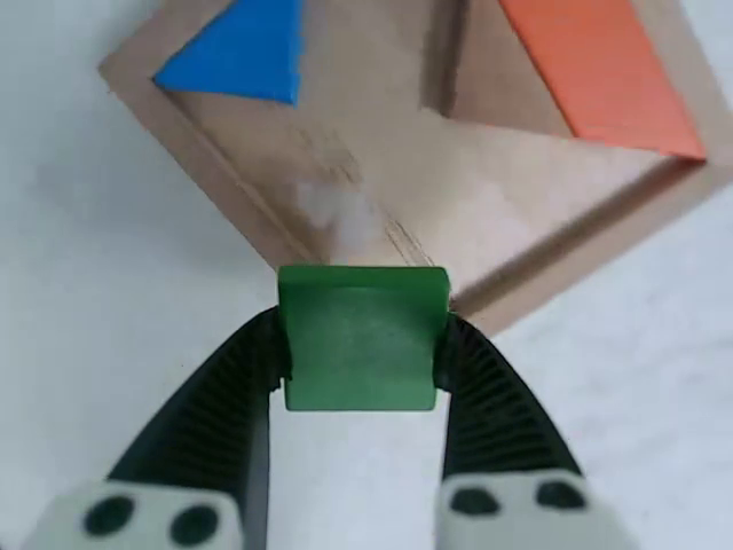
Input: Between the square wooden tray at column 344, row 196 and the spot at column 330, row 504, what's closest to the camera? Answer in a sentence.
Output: In the depth comparison of the square wooden tray at column 344, row 196 and the spot at column 330, row 504, the closer one is the square wooden tray at column 344, row 196.
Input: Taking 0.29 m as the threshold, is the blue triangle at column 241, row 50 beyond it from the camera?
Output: nope
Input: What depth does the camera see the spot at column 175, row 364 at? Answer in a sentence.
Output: From the lens, the spot at column 175, row 364 is about 0.174 m away.
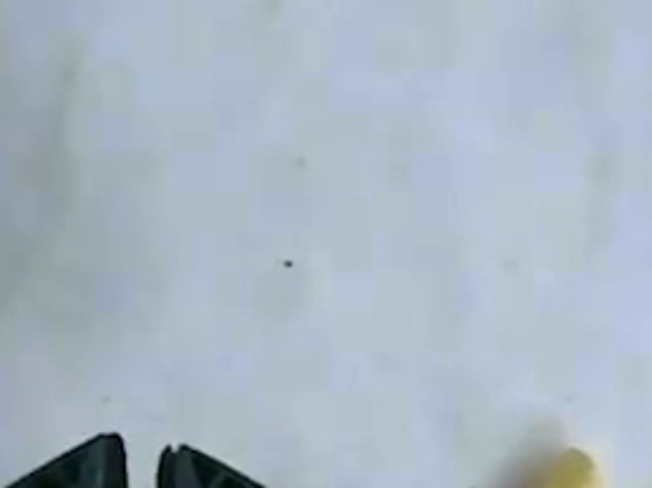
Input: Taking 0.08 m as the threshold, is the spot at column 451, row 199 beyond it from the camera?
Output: yep
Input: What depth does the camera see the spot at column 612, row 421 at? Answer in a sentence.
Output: From the lens, the spot at column 612, row 421 is about 0.167 m away.
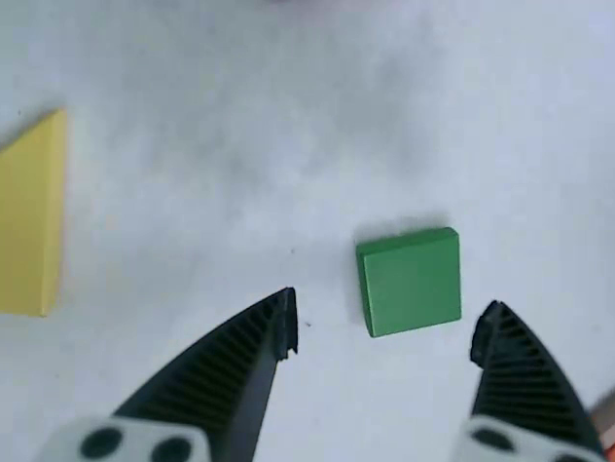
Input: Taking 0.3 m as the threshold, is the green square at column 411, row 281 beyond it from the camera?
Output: nope
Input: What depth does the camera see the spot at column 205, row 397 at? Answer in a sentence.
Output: From the lens, the spot at column 205, row 397 is about 0.087 m away.
